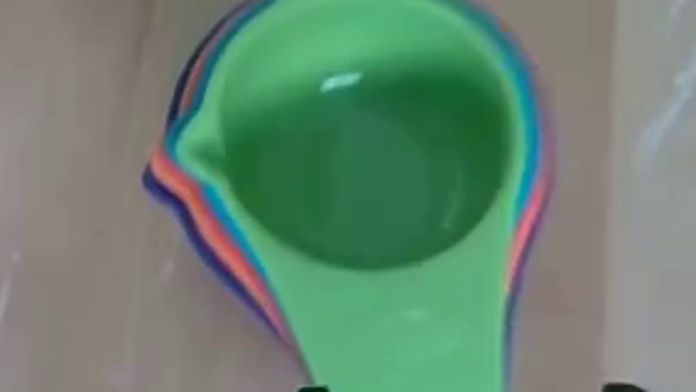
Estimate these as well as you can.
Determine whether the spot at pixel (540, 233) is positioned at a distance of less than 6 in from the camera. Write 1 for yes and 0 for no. 0
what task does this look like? Possibly nesting or unstacking measuring cups
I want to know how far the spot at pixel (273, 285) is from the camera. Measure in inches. 5.9 in
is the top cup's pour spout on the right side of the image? No, the spout is on the left side.
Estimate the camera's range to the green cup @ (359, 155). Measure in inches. 7.1 in
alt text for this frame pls A stack of nested, colorful measuring cups with a green one on top, seen from above on a pale brownish surface.
